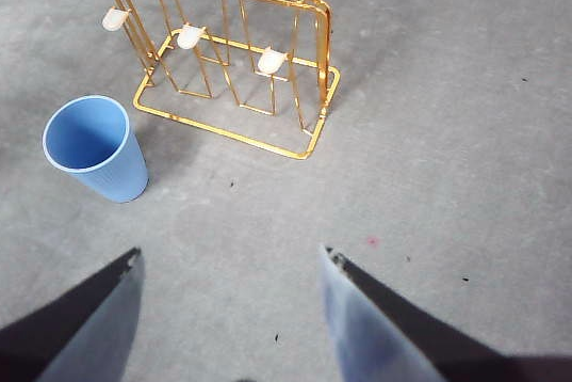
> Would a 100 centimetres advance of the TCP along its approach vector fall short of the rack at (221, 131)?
no
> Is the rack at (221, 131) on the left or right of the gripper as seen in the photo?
I'd say left.
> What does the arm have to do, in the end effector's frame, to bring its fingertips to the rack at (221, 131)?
Go 2.2 centimetres to the left, 9.2 centimetres down and 43.0 centimetres forward.
